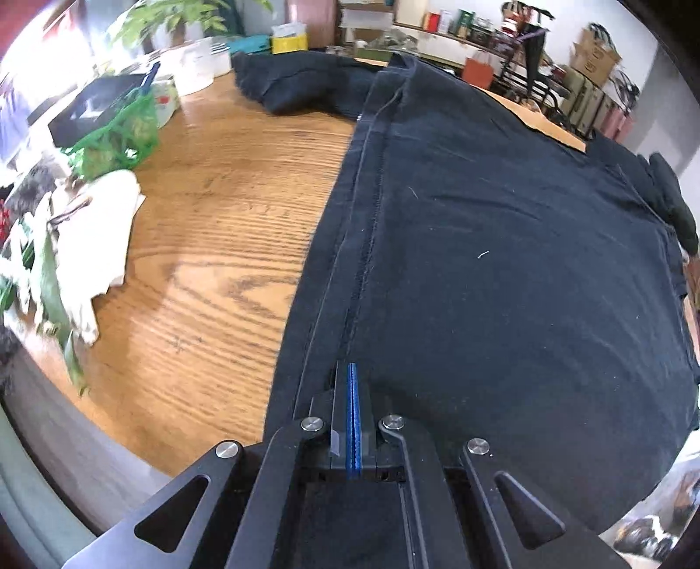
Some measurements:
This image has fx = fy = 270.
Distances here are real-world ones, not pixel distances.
Q: distance between the spot at (407, 142) and the spot at (316, 345)? Write numbers in words.
A: Twenty-one centimetres.
Q: What depth does the camera see the dark navy T-shirt at pixel (503, 263) at? Write numbers in words.
A: Nineteen centimetres.
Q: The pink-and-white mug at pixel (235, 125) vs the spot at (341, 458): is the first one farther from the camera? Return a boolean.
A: Not visible.
